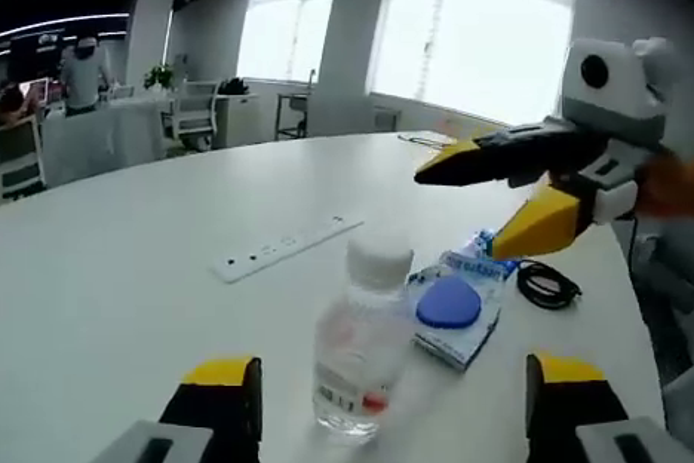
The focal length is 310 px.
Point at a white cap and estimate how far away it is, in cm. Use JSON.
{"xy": [377, 255], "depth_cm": 14.1}
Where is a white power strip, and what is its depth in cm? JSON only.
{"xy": [245, 261], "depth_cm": 39.2}
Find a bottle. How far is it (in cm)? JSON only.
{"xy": [364, 330], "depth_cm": 15.0}
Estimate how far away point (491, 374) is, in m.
0.292
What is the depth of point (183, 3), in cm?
403.5
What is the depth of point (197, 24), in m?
4.033
